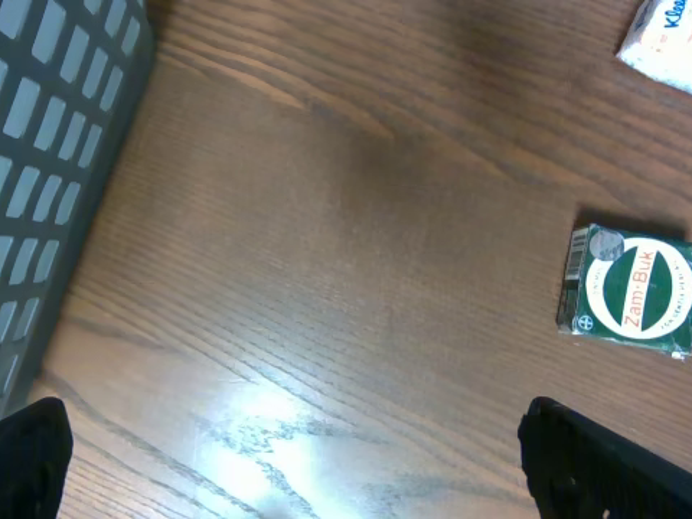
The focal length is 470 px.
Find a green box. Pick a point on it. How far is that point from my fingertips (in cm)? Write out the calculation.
Where the fingertips would meet: at (285, 426), depth ≈ 9.5 cm
Green box: at (635, 273), depth ≈ 25.7 cm
Ahead = object depth - fingertip depth = 25.7 - 9.5 = 16.2 cm
Right of the fingertips ≈ 19.2 cm
Down from the fingertips ≈ -2.7 cm
Total distance = sqrt(ahead^2 + right^2 + down^2) = sqrt(16.2^2 + 19.2^2 + (-2.7)^2) = 25.3 cm
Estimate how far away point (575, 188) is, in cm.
28.6
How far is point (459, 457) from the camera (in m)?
0.287
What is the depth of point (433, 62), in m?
0.301
